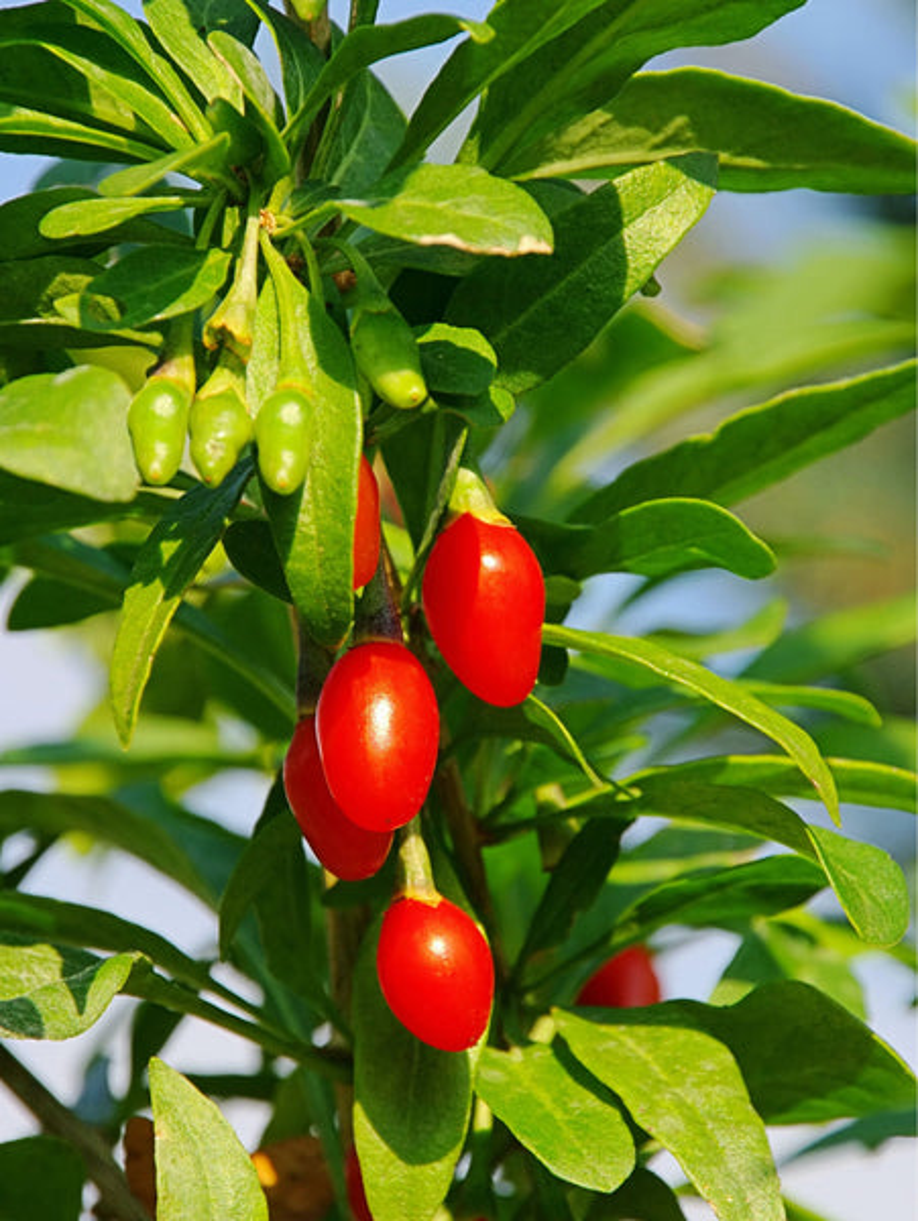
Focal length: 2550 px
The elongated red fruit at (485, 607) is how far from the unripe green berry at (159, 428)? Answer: approximately 3.9 centimetres
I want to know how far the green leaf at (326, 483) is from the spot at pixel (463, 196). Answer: approximately 2.9 centimetres
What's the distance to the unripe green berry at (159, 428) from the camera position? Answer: approximately 22.4 centimetres
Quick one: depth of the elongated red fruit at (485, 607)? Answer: approximately 24.5 centimetres
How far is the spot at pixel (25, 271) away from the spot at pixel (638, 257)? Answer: approximately 6.2 centimetres
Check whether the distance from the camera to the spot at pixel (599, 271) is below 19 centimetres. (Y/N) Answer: N
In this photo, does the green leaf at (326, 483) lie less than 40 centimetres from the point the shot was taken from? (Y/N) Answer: Y
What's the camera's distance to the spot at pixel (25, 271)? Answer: approximately 26.0 centimetres
